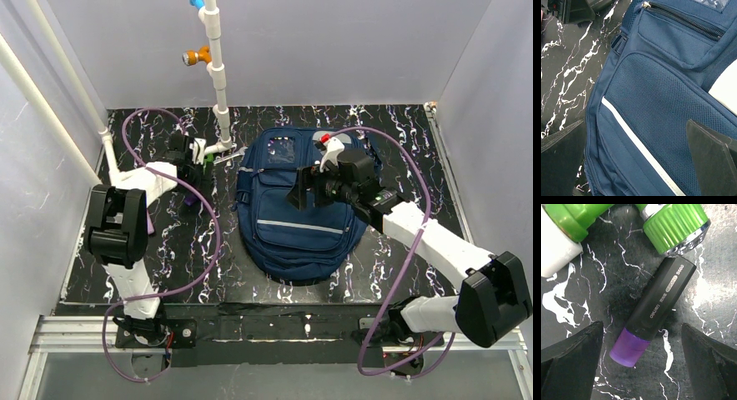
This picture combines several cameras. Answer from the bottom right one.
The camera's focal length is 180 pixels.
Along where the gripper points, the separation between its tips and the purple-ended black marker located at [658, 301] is 1.1 centimeters.
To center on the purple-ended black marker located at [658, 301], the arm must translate right.
